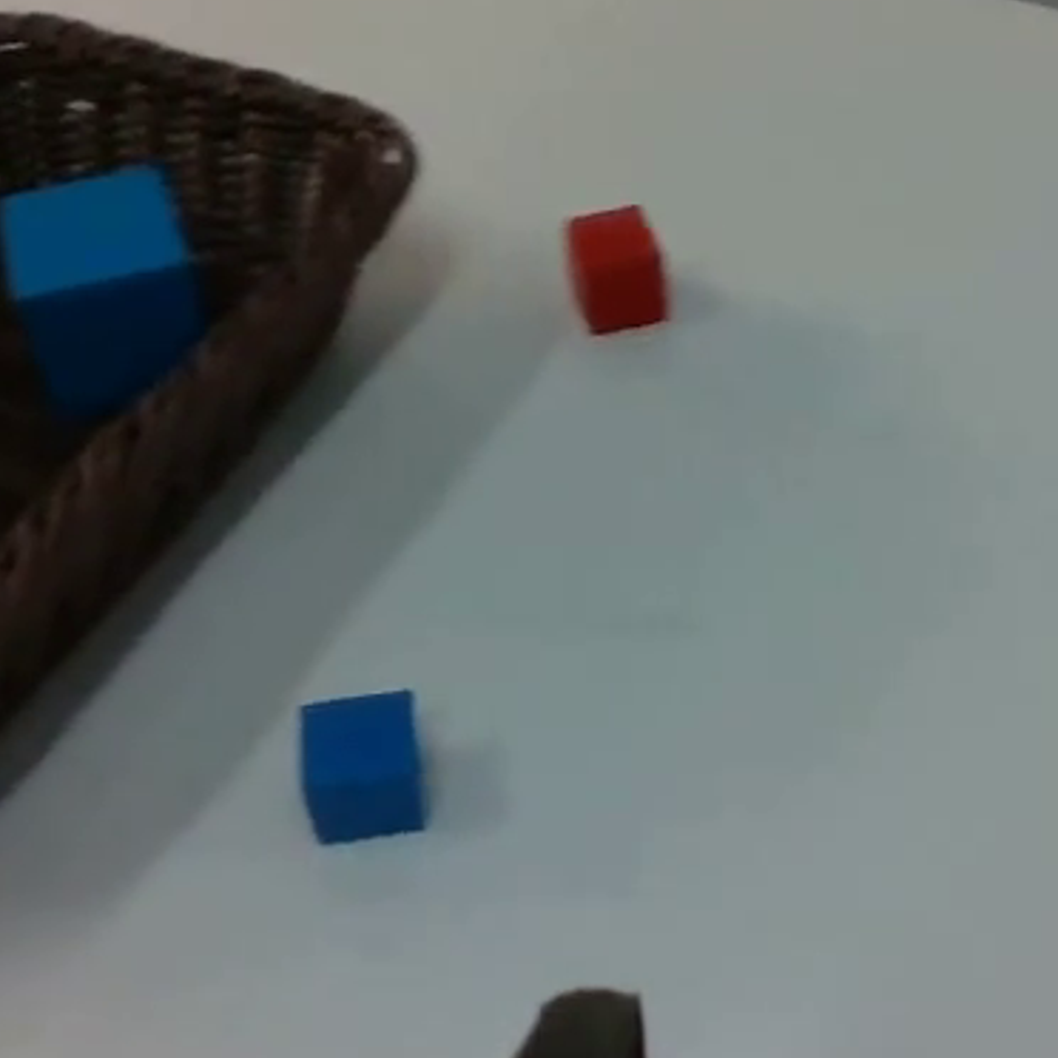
Going to the small red cube at pixel (618, 277) after the small blue block at pixel (359, 740), would the gripper head left or right?
right
If the picture were rotated 90 degrees clockwise, would the small blue block at pixel (359, 740) appear above or below the blue cube at pixel (100, 271)?
below
If the blue cube at pixel (100, 271) started tipping sideways toward the small red cube at pixel (618, 277), which side of the blue cube at pixel (100, 271), left or right as the camera sees it, would need a brace?
right
